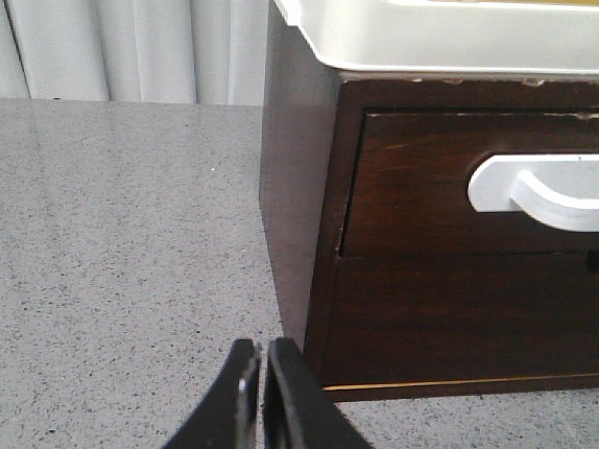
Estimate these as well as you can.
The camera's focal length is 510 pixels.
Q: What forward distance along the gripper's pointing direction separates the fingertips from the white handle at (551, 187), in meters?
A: Still 0.136 meters.
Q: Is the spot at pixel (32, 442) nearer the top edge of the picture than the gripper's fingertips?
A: No.
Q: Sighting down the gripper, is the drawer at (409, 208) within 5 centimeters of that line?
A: No
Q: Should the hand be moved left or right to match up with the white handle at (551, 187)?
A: The answer is right.
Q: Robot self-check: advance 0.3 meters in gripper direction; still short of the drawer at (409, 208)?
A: No
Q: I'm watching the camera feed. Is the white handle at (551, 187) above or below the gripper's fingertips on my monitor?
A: The white handle at (551, 187) appears above the gripper's fingertips in the picture.
